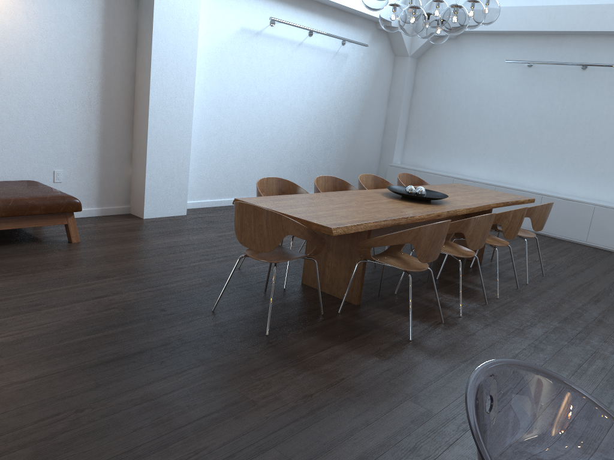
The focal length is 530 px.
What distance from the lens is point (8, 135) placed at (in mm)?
5161

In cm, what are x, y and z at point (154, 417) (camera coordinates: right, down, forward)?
(-72, 88, 250)

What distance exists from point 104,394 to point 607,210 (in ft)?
23.7

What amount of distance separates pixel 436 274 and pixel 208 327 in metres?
2.71

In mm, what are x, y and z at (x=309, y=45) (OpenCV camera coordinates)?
(31, -2765, 7947)

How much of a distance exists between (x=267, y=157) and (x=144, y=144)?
2.24 metres

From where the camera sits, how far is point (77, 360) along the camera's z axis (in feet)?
9.56

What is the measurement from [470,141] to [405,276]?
485 centimetres

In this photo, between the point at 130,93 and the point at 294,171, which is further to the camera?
the point at 294,171

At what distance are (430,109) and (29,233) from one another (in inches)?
277

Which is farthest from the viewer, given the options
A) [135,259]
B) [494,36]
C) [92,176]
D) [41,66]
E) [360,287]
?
[494,36]

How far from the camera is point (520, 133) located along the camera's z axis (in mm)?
8629

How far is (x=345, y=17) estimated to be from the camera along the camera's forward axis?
8.41 metres

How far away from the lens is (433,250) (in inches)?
148

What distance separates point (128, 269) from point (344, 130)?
550cm

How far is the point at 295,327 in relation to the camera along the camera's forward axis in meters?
3.68

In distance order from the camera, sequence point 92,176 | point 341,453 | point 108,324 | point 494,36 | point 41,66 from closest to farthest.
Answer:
point 341,453
point 108,324
point 41,66
point 92,176
point 494,36

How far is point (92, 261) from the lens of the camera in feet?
14.8

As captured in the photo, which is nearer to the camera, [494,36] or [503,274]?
[503,274]

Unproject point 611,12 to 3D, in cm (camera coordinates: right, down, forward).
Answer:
(422, -302, 737)

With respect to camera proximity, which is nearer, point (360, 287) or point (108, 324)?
point (108, 324)

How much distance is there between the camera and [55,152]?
5535 millimetres

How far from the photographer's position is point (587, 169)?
8032 millimetres
